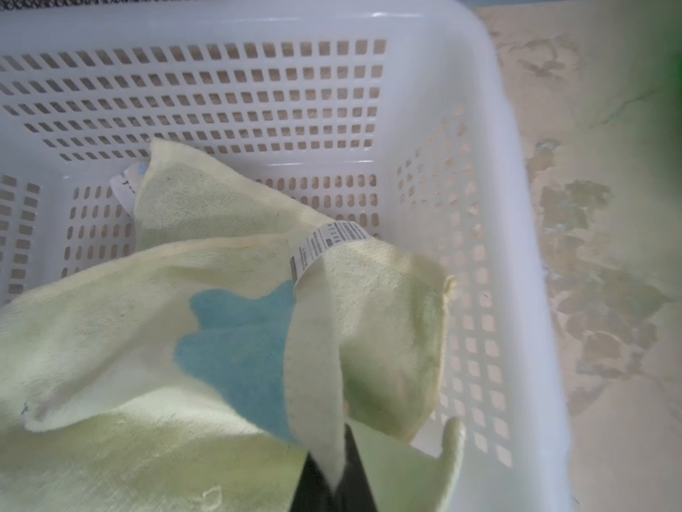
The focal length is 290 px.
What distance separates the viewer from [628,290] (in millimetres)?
230

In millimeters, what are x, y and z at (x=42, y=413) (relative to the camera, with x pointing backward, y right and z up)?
(-146, -154, -76)

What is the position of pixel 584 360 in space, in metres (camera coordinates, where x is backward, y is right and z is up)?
(-0.221, 0.181, -0.073)

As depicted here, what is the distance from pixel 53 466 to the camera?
5.35 inches

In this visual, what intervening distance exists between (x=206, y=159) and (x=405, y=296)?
16.4 centimetres

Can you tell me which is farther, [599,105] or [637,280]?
[599,105]

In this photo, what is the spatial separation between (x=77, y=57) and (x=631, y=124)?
413mm

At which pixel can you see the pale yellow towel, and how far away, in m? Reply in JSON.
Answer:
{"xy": [118, 355], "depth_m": 0.157}

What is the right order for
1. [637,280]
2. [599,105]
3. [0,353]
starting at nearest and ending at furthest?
1. [0,353]
2. [637,280]
3. [599,105]

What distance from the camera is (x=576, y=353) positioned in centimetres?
22.2

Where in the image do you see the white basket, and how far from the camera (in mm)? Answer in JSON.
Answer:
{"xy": [512, 186], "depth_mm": 130}

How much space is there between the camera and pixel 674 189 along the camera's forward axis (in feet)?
0.799

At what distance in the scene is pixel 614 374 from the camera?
0.721ft

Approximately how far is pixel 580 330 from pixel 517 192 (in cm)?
16.1

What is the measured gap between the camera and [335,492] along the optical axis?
0.067 m

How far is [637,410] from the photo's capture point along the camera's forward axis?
0.708 ft

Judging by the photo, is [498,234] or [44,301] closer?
[498,234]

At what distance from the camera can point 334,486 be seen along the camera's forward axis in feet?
0.220
